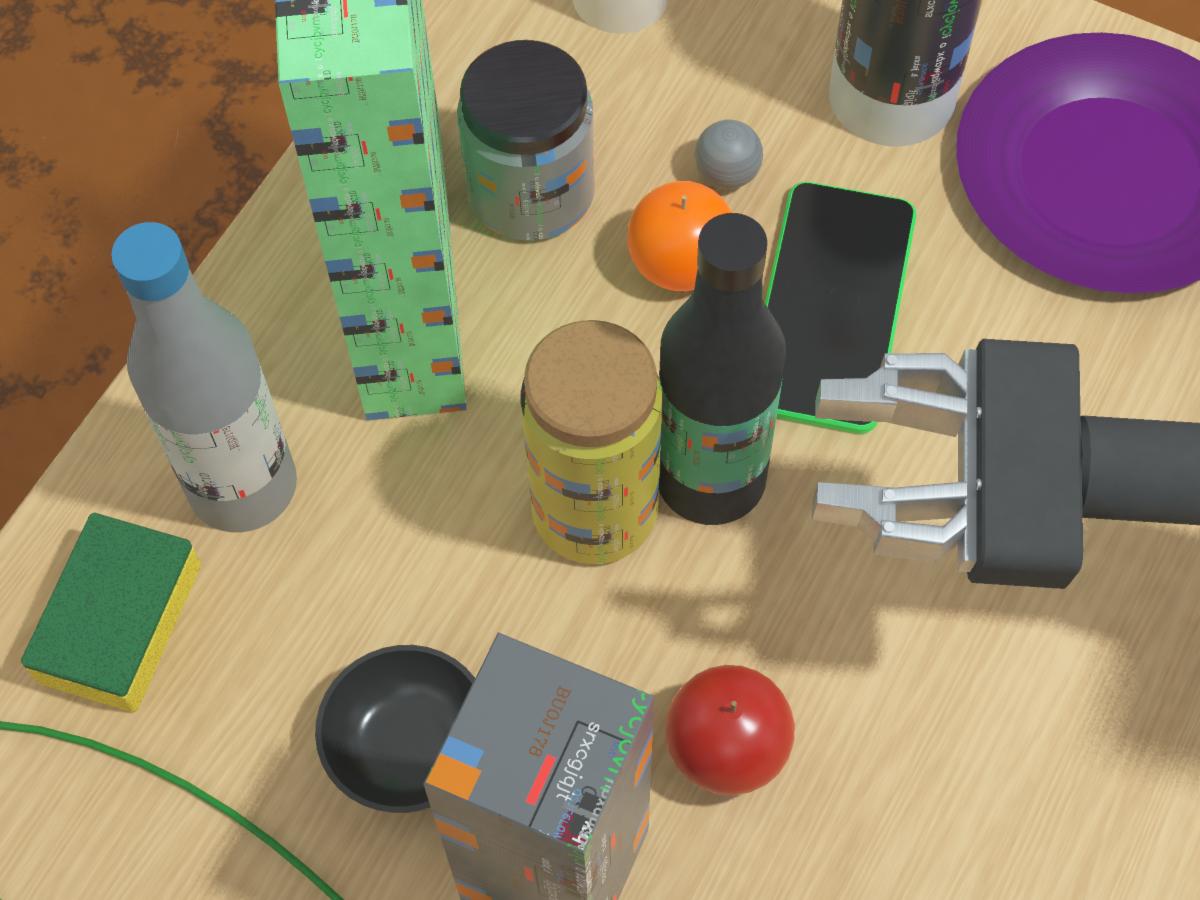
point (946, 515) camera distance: 34 inches
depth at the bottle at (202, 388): 35 inches
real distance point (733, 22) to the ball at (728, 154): 5 inches
